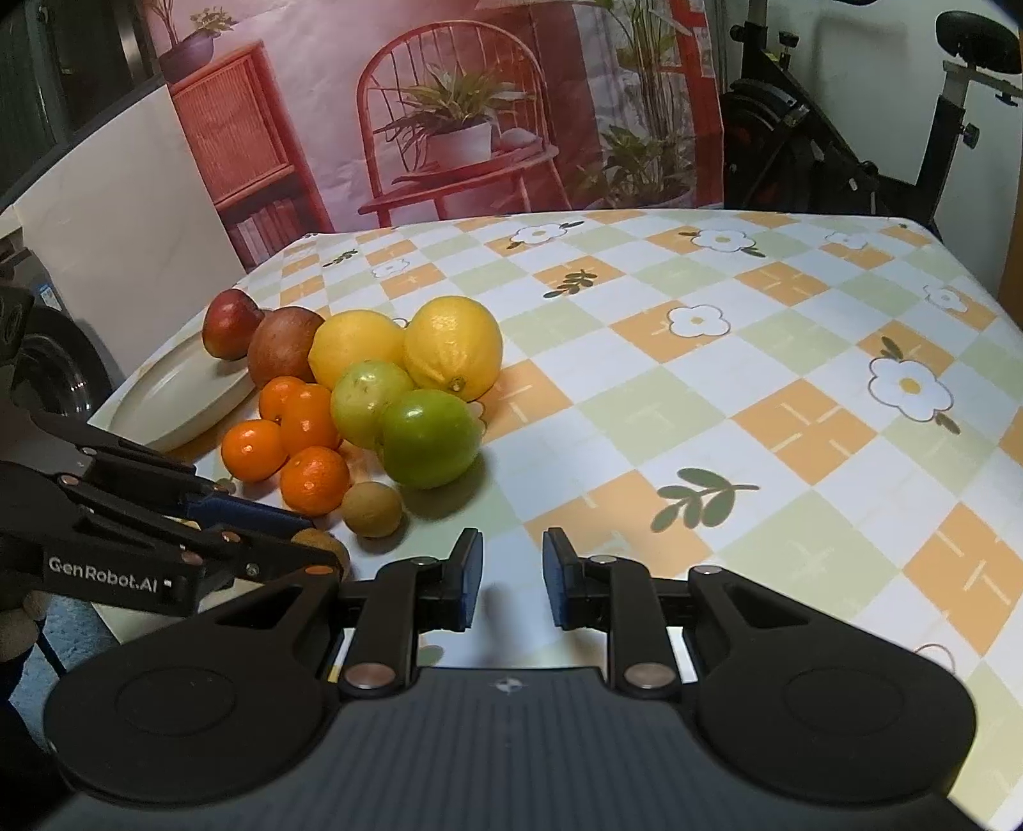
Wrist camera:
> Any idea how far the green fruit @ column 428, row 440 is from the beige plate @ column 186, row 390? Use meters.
approx. 0.316 meters
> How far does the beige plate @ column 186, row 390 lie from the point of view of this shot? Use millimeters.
approx. 367 millimeters
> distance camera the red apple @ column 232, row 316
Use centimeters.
approx. 35.0 centimeters
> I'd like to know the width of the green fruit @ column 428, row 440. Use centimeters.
approx. 4.6 centimeters
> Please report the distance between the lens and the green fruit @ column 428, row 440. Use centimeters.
approx. 19.7 centimeters
